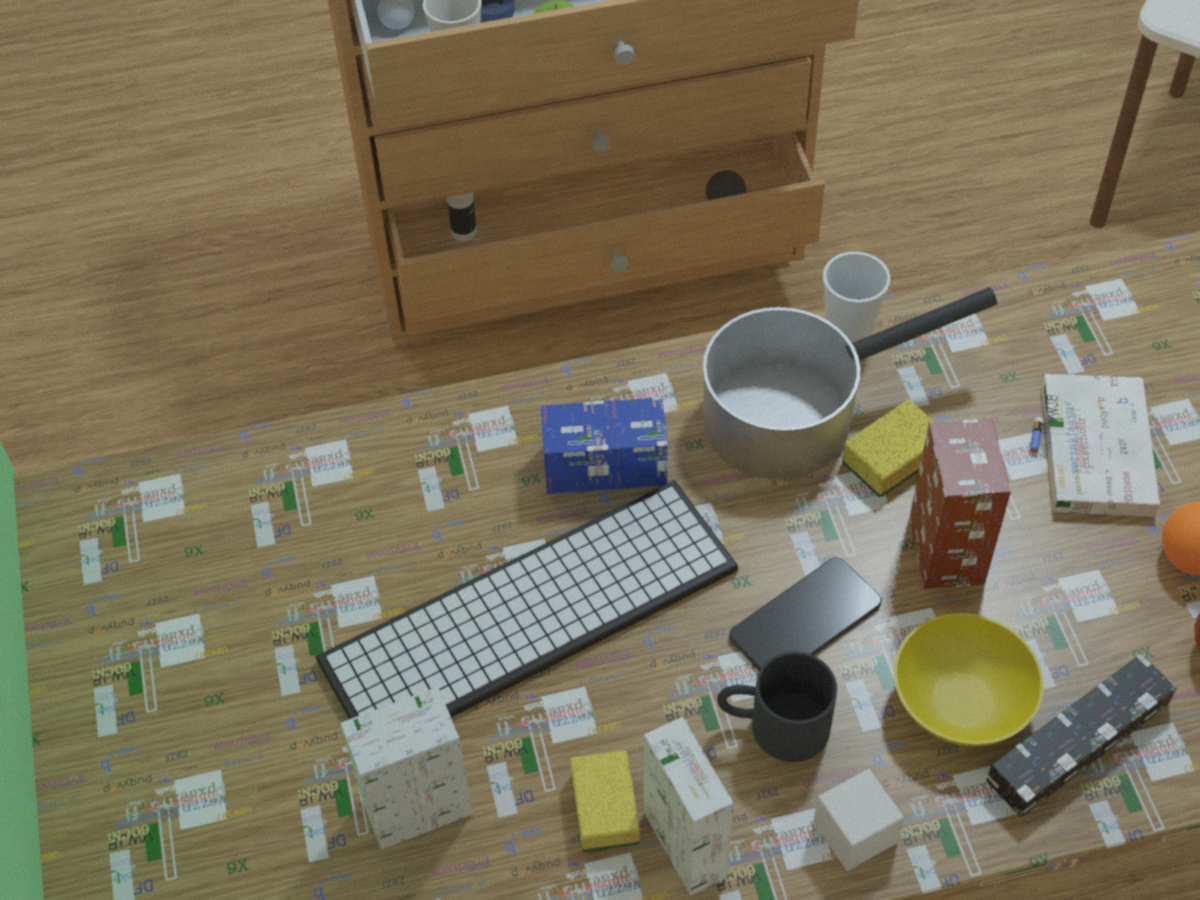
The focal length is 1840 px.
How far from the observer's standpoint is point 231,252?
324.9cm

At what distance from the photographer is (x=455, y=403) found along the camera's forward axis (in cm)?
210.4

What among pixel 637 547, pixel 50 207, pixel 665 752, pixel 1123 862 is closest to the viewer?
pixel 665 752

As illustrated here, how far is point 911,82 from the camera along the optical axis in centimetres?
346.8

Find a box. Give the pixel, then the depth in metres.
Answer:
[1099, 445], 2.021 metres

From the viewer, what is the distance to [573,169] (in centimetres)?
288.5

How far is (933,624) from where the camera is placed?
1.870 m

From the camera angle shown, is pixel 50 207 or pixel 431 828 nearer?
pixel 431 828

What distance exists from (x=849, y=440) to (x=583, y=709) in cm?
42.4

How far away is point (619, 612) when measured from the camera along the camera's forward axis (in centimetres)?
191.7

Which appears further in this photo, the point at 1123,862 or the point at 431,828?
the point at 1123,862

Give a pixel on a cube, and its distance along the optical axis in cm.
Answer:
[858,819], 173.0 cm

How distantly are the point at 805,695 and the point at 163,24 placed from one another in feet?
7.567

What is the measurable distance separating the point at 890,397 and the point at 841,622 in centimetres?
31.1

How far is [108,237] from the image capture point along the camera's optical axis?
327.6cm

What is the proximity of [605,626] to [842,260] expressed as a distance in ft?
1.702

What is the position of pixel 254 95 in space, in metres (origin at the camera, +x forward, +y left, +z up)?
(3.484, 0.653, 0.670)

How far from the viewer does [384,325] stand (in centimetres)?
314.3

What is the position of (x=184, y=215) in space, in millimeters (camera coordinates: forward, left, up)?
(3304, 745, 420)
